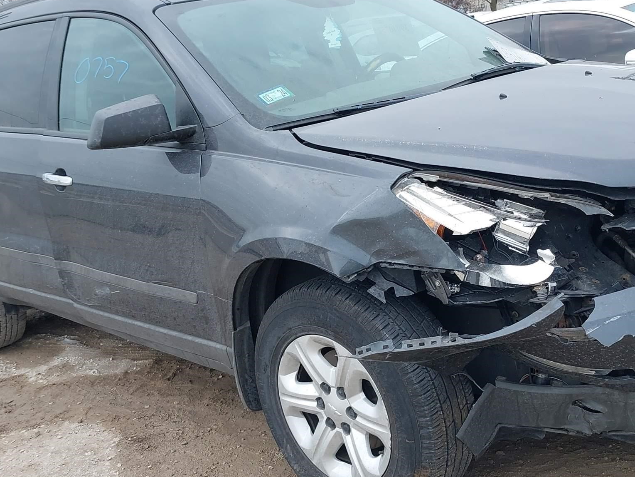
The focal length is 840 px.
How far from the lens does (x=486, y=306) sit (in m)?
2.53

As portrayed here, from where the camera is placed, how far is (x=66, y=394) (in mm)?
4577

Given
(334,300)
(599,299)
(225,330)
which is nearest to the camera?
(599,299)

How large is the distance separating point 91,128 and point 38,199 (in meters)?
1.04

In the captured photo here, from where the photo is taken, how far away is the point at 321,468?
2989 mm

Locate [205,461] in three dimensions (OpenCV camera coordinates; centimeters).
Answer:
(-48, 96, 361)

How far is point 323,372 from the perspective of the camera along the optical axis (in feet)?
9.40

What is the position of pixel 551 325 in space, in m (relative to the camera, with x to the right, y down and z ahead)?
(0.65, 0.24, 2.28)

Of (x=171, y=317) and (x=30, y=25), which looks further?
(x=30, y=25)

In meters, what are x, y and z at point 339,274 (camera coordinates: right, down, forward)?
(0.07, 0.11, 2.59)

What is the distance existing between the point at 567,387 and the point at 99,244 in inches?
85.8

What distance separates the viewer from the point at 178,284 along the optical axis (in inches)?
134

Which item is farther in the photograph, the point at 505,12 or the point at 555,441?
the point at 505,12

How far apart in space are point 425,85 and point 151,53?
1.12 meters

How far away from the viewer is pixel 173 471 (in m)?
3.57

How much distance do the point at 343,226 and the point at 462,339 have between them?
52cm

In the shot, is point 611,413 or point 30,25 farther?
point 30,25

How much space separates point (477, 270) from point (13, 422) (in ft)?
9.60

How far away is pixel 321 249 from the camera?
2.65 metres

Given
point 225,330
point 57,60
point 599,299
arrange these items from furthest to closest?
point 57,60 → point 225,330 → point 599,299

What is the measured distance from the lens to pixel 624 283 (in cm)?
236

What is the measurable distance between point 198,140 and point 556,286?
1492 mm

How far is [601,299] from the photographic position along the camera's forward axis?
226 centimetres
